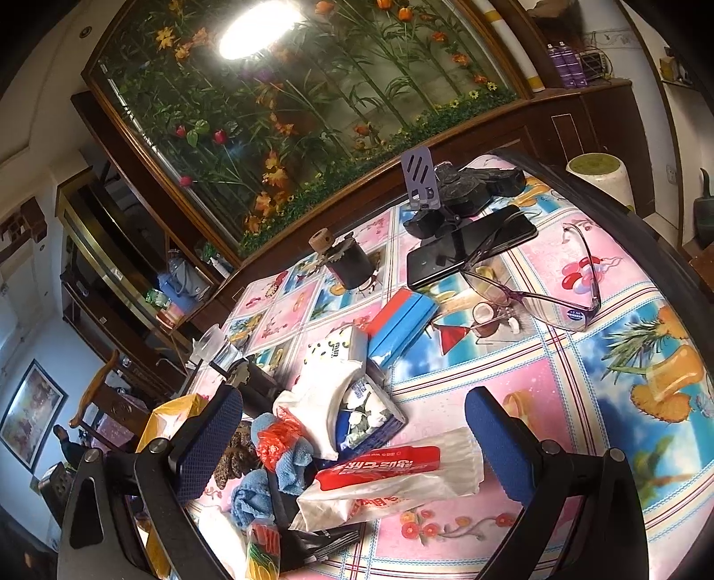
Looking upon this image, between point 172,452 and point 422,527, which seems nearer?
point 172,452

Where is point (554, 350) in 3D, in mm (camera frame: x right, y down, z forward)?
(142, 30, 154)

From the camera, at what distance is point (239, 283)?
5.335 ft

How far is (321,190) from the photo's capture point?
50.56 inches

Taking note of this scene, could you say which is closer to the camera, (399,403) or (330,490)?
(330,490)

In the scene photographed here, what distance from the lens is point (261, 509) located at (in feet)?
0.556

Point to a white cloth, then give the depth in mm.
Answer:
(321, 401), 210 mm

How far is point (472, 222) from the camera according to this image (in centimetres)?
31.4

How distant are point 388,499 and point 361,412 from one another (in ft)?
0.242

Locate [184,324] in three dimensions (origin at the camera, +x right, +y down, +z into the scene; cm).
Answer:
(-132.6, 12.4, 186.7)

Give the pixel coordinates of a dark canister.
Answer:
(353,262)

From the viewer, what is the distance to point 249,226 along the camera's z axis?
1.484 m

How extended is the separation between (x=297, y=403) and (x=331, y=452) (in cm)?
5.9

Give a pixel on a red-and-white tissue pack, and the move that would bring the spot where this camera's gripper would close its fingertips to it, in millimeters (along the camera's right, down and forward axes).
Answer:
(384, 481), offset (15, 52, -10)

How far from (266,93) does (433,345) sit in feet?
4.449

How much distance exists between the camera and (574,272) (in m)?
0.177

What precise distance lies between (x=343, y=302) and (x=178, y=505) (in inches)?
14.18

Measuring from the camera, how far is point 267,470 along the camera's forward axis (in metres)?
0.193

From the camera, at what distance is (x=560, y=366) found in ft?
0.468

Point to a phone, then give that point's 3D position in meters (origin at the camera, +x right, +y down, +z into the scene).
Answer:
[464, 254], at (0.126, -0.061, 0.287)

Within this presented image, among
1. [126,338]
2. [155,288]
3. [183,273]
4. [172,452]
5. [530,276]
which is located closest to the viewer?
[172,452]
